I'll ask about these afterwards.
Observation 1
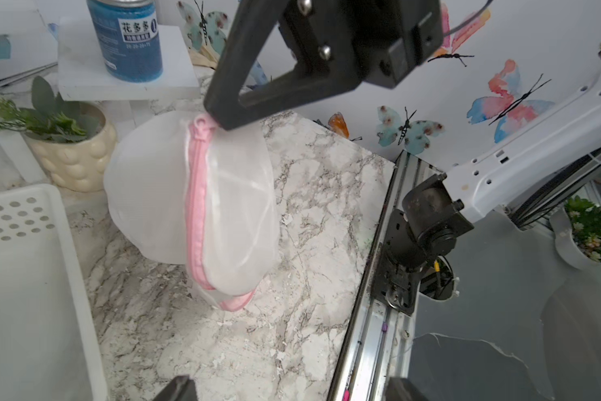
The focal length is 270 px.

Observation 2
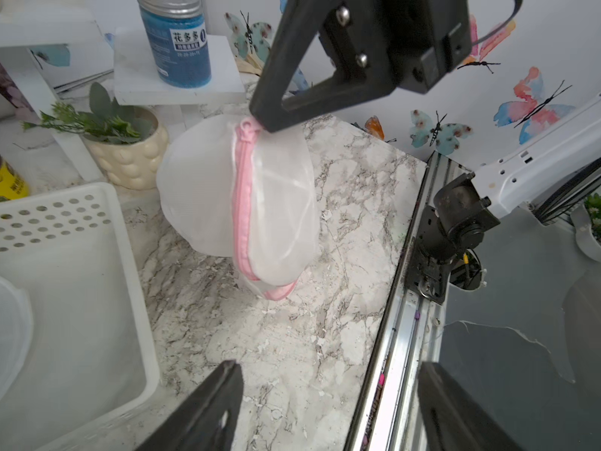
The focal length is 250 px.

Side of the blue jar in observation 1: left.
